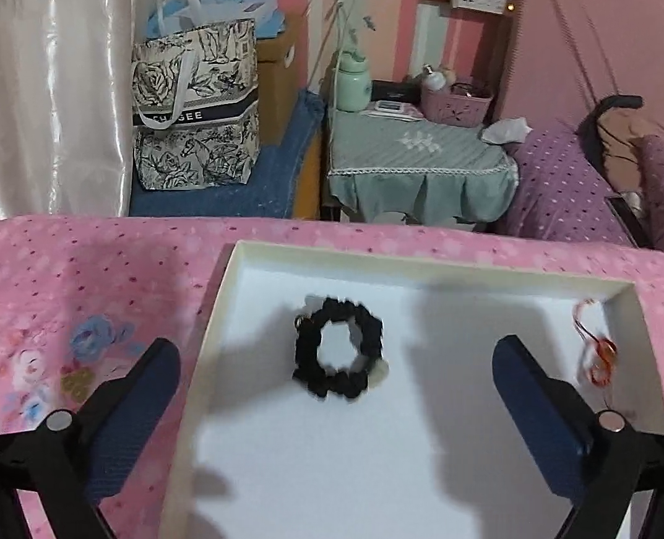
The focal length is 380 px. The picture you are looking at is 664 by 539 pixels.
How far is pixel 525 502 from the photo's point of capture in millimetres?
193

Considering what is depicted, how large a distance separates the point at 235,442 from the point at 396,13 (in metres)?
1.015

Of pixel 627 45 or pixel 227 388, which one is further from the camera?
pixel 627 45

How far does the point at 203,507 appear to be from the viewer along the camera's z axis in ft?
0.627

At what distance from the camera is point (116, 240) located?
0.301 meters

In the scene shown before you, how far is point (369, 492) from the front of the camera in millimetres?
203

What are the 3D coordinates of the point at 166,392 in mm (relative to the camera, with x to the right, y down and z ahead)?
(-48, 36, 100)

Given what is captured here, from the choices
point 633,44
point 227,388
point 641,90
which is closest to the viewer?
point 227,388

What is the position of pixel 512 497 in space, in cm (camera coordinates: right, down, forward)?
(11.6, 15.1, 19.6)

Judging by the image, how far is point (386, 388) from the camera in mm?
242

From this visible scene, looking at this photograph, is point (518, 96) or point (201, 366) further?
point (518, 96)

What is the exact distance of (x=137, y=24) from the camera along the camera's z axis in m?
0.510

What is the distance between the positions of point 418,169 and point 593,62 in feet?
2.003

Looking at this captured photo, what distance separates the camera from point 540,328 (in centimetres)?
26.7

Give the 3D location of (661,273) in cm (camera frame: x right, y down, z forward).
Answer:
(35.0, 1.4, 29.4)

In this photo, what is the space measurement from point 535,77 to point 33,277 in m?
1.080

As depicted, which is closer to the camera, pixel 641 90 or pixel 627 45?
pixel 627 45

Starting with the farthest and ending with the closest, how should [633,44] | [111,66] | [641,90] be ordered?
[641,90]
[633,44]
[111,66]

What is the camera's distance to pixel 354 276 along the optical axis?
280 millimetres

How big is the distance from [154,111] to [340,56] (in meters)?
0.536

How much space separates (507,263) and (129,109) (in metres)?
0.525

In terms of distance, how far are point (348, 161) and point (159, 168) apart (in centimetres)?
41.9

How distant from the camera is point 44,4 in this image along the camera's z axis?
284 mm
